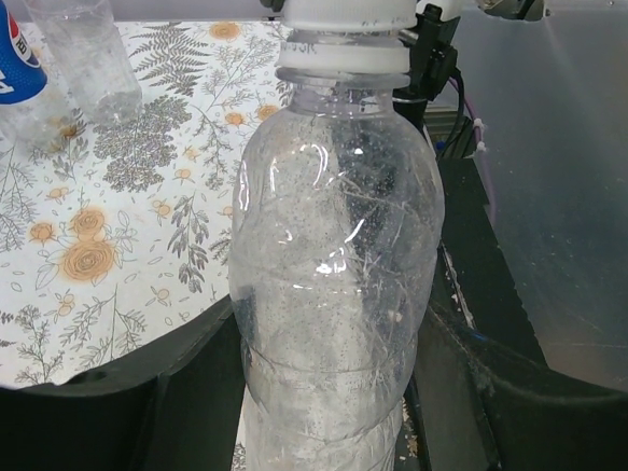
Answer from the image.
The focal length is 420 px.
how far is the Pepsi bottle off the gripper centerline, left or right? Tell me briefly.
280 millimeters to the left, more or less.
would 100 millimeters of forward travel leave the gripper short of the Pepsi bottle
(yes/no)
Yes.
